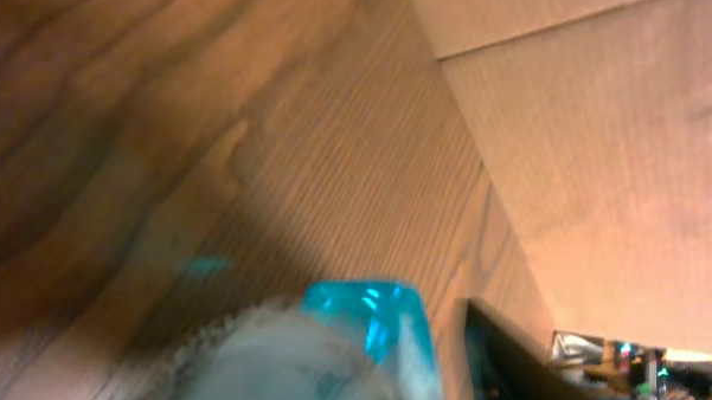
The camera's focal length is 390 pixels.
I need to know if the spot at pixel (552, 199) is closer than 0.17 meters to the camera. nope
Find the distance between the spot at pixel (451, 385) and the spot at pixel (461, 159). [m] about 0.172 meters
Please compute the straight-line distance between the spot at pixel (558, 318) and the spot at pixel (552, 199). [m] about 0.211 meters
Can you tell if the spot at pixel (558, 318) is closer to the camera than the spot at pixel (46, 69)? nope
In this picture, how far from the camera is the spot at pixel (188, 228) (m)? about 0.132 meters
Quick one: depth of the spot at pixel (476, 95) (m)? about 0.314 meters
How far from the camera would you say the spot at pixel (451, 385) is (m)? about 0.275 meters
